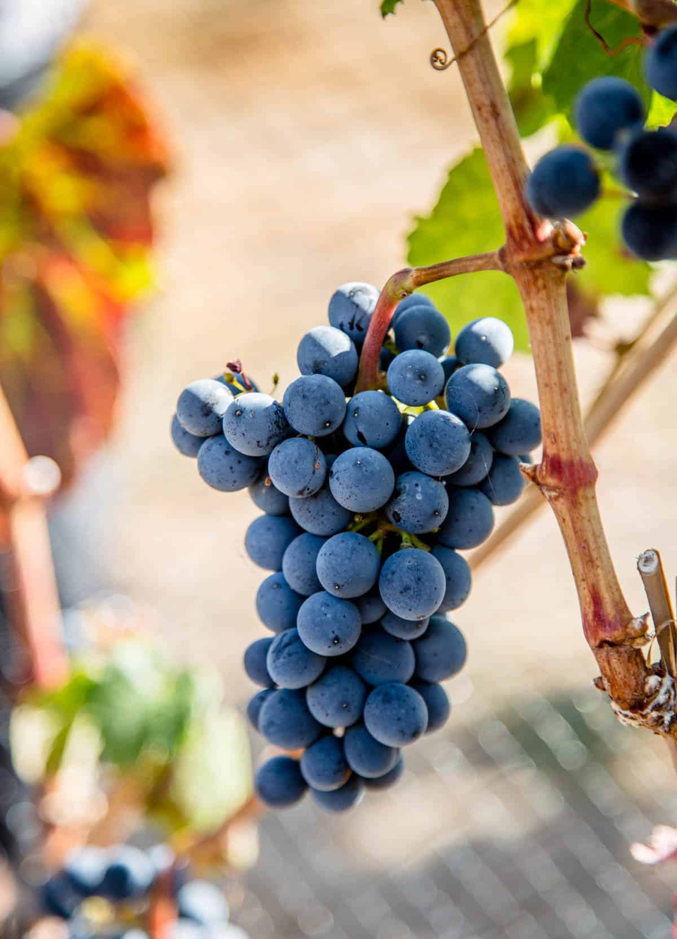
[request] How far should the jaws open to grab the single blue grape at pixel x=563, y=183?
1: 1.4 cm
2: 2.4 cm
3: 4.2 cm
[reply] 1
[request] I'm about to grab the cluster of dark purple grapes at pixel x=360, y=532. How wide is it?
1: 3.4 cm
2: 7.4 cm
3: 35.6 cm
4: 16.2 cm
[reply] 2
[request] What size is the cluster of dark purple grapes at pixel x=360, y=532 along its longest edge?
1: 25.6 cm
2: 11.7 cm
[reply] 2
